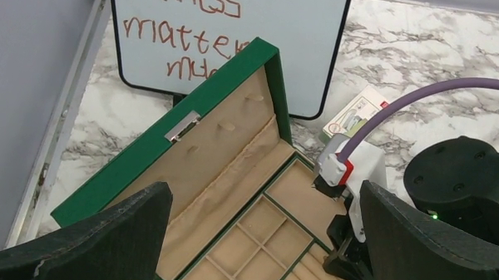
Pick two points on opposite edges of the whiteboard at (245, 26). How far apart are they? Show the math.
Real span ≈ 29.7 cm
Edges: (112, 2), (339, 44)
Span in the image = √((339 - 112)² + (44 - 2)²) = 231 px
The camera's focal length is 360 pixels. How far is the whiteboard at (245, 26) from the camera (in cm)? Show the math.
Distance from the camera = focal length · real span / span in the image = 360 · 29.7 / 231 = 46.3 cm
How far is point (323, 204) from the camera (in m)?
0.464
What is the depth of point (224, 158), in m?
0.396
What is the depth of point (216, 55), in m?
0.487
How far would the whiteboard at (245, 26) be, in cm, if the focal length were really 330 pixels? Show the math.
Distance from the camera = focal length · real span / span in the image = 330 · 29.7 / 231 = 42.4 cm
